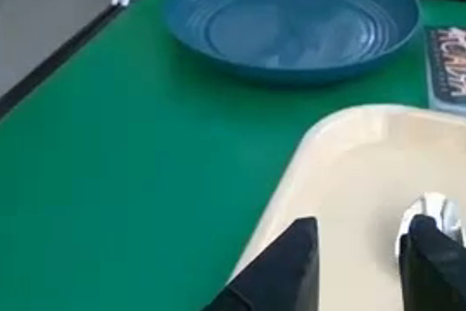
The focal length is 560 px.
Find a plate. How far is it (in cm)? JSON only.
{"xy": [295, 19], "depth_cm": 57.4}
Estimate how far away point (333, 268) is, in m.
0.335
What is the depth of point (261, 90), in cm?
48.1
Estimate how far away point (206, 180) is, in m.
0.392
